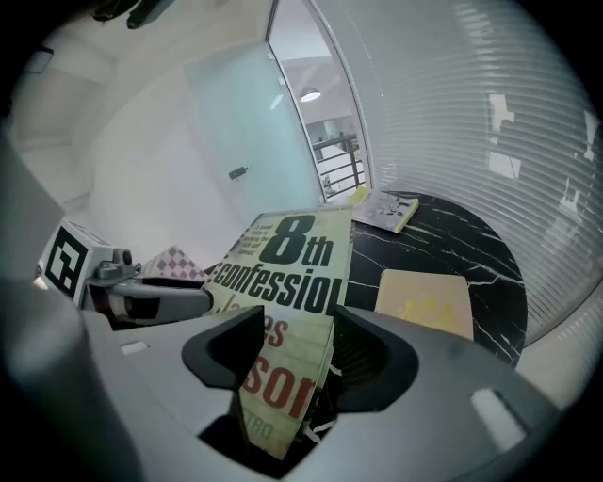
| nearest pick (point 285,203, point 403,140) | point 403,140 |
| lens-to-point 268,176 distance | 144 cm |
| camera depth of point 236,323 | 6 cm |
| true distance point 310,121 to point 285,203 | 178 cm |
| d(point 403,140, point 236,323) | 76 cm |
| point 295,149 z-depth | 139 cm |
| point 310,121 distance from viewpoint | 213 cm |
